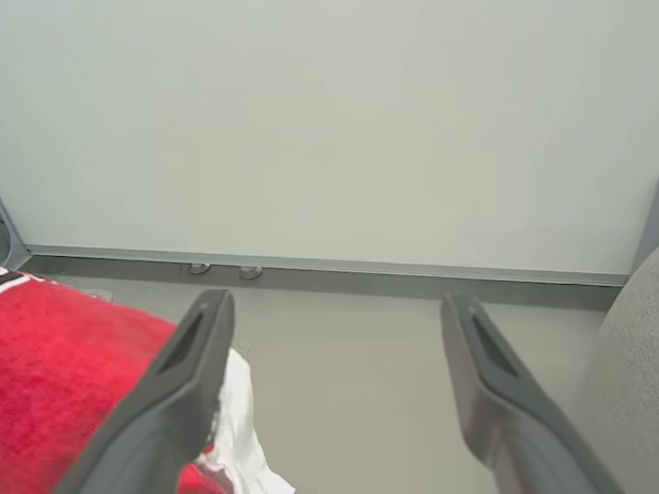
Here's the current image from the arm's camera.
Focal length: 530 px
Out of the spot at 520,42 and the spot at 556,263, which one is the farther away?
The spot at 556,263
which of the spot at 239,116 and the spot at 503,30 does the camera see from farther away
The spot at 239,116
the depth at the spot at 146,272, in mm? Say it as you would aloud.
Nine hundred ten millimetres
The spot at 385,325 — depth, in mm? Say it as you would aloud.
Seven hundred fifty-three millimetres
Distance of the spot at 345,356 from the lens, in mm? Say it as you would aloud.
Seven hundred eleven millimetres
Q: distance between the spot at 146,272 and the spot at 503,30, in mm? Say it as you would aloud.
Six hundred seventy-two millimetres
